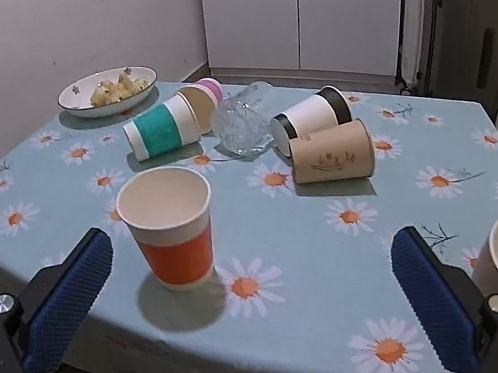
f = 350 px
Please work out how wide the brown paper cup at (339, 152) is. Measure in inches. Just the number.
2.2
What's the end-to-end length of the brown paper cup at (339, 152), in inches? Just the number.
3.6
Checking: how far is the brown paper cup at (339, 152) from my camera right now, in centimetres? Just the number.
36.2
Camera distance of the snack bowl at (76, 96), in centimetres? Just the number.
64.7
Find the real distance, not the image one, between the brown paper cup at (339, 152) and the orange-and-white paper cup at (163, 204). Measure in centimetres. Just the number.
19.0
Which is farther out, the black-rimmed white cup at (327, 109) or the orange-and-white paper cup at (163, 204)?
black-rimmed white cup
